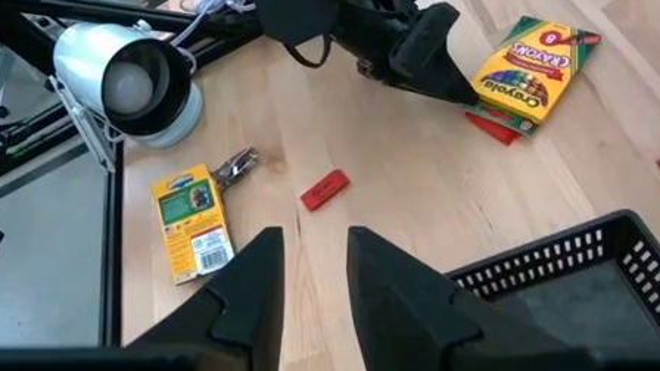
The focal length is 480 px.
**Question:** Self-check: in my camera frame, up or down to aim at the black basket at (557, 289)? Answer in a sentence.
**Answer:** In the gripper's camera frame, the direction toward the black basket at (557, 289) is down.

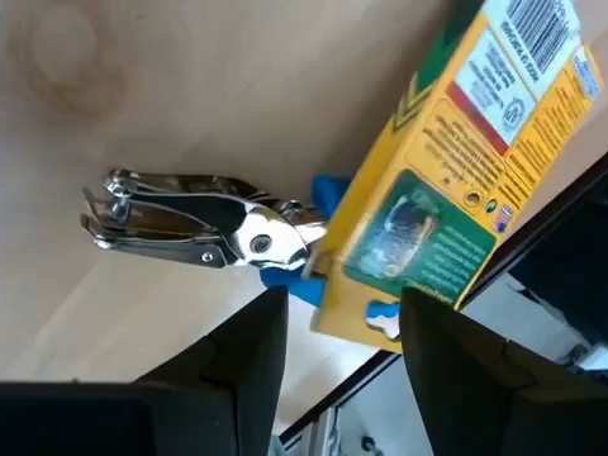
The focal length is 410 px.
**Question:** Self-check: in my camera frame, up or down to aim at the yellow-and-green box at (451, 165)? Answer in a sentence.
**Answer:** In the gripper's camera frame, the direction toward the yellow-and-green box at (451, 165) is up.

